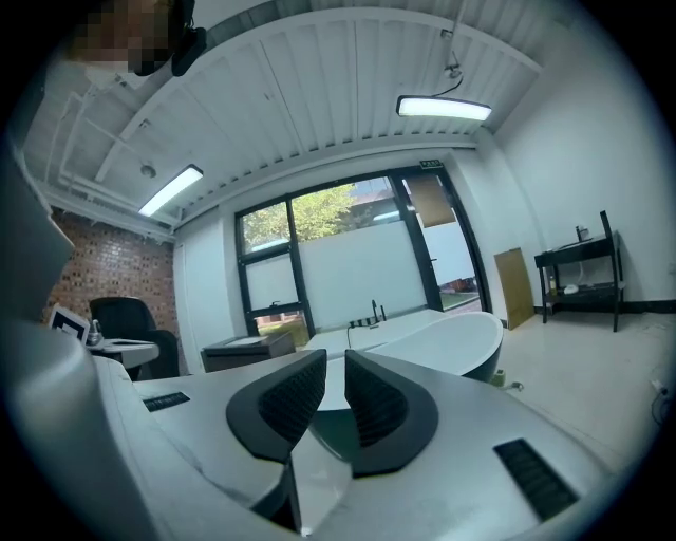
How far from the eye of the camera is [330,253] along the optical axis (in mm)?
2735

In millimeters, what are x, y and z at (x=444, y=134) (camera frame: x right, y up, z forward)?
(2221, 2722, 2328)

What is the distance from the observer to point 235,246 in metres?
2.821

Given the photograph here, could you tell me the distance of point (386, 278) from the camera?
2.587 metres

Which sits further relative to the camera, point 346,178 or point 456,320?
point 346,178

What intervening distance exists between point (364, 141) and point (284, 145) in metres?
1.372

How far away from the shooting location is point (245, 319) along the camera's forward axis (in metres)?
2.664

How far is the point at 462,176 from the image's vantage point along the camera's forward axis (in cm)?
240.4

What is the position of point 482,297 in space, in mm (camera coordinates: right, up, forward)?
(2751, -557, 2360)

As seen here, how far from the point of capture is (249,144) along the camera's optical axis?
1877 millimetres

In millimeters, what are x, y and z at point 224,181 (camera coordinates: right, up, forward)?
(-2046, 1597, 2394)

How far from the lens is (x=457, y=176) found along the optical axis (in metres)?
2.504

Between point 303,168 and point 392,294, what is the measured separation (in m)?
2.589

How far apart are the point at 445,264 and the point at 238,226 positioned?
401.2cm

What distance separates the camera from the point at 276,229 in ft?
9.357

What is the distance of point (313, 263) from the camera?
2.731 m

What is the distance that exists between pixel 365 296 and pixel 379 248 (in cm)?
84.2

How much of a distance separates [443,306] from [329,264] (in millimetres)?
2113

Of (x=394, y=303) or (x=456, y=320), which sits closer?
(x=456, y=320)

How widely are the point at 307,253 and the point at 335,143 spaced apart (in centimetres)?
196.5
